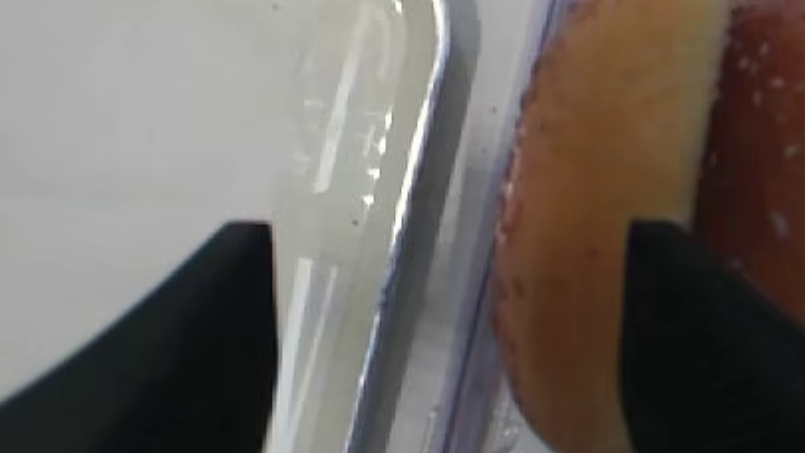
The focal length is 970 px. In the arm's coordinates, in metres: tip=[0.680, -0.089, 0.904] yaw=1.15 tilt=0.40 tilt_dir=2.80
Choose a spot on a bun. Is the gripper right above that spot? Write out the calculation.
Bun: at (625, 179)
Going straight down, the gripper lands at: (461, 194)
Offset right in the picture ≈ 0.026 m
Offset up in the picture ≈ 0.011 m
Picture right, in the arm's axes = (cos(yaw), sin(yaw)) = (cos(1.15), sin(1.15)) = (0.408, 0.913)
Picture up, in the arm's axes = (-sin(yaw), cos(yaw)) = (-0.913, 0.408)
Move = offset right × picture right + offset up × picture up = 0.026 × (0.408, 0.913) + 0.011 × (-0.913, 0.408) = (0.001, 0.028) m
Target = tip + move = (0.680, -0.089) + (0.001, 0.028) = (0.681, -0.061) m
Length of the move = √(0.001² + 0.028²) = 0.028 m
Lined up (within 0.02 m)? 0.028 ≥ 0.02, so no
